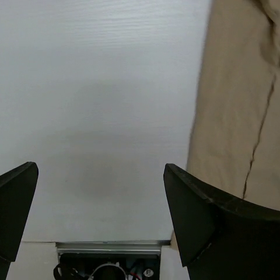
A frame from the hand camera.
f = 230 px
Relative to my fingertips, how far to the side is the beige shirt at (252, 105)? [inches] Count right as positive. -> 8.8
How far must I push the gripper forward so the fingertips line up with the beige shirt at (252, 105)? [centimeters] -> 18.3
